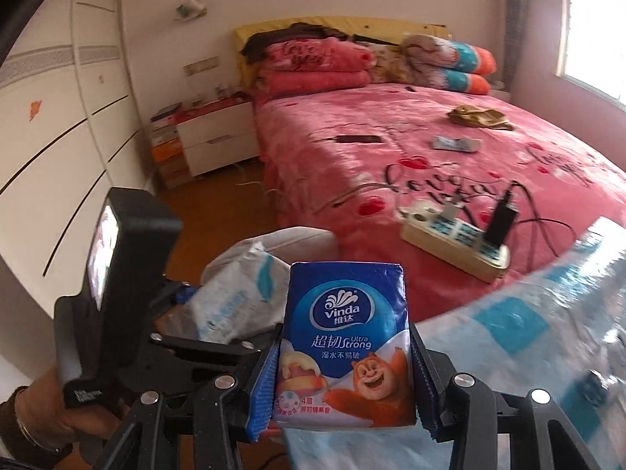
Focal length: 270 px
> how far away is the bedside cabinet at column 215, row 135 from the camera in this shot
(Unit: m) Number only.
1.390
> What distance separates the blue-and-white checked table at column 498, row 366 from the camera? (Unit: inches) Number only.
6.5
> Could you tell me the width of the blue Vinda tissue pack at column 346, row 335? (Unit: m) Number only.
0.049
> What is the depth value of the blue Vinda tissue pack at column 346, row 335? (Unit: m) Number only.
0.096
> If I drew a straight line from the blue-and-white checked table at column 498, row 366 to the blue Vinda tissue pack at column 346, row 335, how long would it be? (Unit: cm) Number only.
14.0
